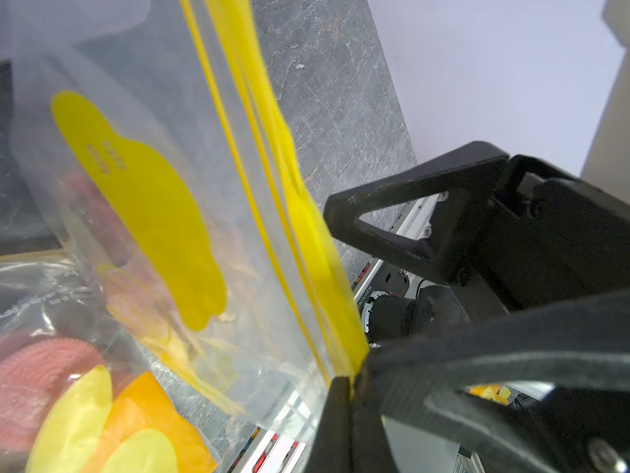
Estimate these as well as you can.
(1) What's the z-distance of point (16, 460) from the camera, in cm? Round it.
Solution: Around 14 cm.
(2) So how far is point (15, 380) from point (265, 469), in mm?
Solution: Around 221 mm.
